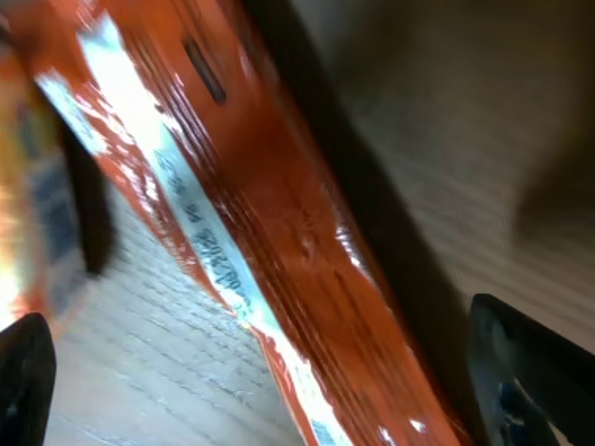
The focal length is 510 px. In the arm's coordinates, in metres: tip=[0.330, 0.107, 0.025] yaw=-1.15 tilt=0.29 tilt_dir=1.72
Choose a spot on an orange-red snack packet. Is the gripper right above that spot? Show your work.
Orange-red snack packet: at (134, 36)
Spot straight below the gripper: (266, 300)
Error right in the image ≈ -0.027 m
Error up in the image ≈ 0.054 m
Image right, in the arm's axes = (cos(yaw), sin(yaw)) = (cos(-1.15), sin(-1.15)) = (0.408, -0.913)
Image up, in the arm's axes = (-sin(yaw), cos(yaw)) = (0.913, 0.408)
Move = error right × image right + error up × image up = -0.027 × (0.408, -0.913) + 0.054 × (0.913, 0.408) = (0.038, 0.047) m
Target = tip + move = (0.330, 0.107) + (0.038, 0.047) = (0.368, 0.154) m
Distance to move = √(0.038² + 0.047²) = 0.060 m
Lined up (within 0.02 m)? 0.060 ≥ 0.02, so no
